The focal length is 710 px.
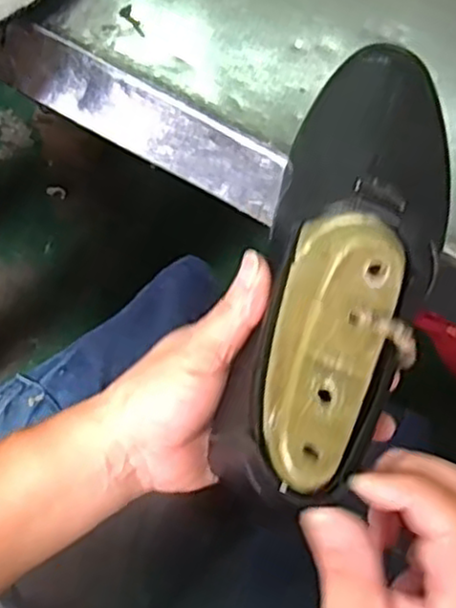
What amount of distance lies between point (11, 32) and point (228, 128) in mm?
172

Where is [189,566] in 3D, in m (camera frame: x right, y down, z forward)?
(-0.032, 0.214, 0.580)

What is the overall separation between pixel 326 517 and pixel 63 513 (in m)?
0.14

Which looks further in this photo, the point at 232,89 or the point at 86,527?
the point at 232,89

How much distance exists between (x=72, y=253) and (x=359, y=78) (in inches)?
32.07

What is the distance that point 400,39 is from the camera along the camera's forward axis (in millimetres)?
502

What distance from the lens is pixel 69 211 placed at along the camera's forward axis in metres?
1.18

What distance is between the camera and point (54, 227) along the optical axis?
3.860ft

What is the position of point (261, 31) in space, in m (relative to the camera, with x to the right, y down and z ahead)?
(0.022, -0.186, 0.486)

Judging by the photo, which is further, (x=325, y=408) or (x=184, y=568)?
(x=184, y=568)

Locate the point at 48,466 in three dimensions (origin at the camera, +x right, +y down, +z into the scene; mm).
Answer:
(-93, 84, 356)

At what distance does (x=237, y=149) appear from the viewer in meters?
0.46

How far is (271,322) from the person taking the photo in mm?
346

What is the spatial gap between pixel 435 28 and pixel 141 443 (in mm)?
353

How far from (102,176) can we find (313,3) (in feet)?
2.43

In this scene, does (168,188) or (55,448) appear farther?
(168,188)

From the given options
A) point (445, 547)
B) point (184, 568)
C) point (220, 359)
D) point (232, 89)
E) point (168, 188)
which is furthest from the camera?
point (168, 188)

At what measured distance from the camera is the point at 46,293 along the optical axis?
1.14m

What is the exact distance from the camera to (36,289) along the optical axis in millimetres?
1142

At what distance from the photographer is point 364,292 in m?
0.32

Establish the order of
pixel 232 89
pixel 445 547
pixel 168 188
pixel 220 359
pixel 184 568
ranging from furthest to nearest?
1. pixel 168 188
2. pixel 184 568
3. pixel 232 89
4. pixel 220 359
5. pixel 445 547

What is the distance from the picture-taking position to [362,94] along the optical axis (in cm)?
41.3

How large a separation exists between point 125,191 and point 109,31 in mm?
690
